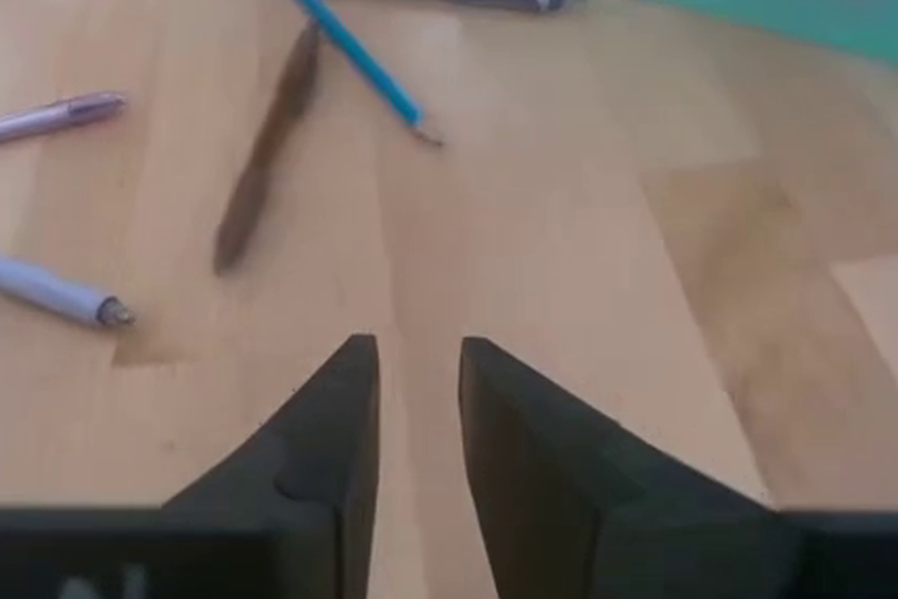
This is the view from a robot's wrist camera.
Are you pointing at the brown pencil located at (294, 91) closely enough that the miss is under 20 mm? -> No
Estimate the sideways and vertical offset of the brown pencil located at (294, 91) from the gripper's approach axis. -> Move 40 mm to the left and 22 mm up.
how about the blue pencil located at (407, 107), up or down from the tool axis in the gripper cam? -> Up, toward the blue pencil located at (407, 107).
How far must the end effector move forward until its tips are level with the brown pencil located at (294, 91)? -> Something like 202 mm.
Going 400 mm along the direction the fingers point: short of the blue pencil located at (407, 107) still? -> No
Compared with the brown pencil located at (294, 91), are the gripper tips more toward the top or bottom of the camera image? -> The gripper tips are nearer the bottom of the camera image than the brown pencil located at (294, 91).
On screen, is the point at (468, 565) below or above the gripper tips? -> In the photo, the point at (468, 565) is below the gripper tips.
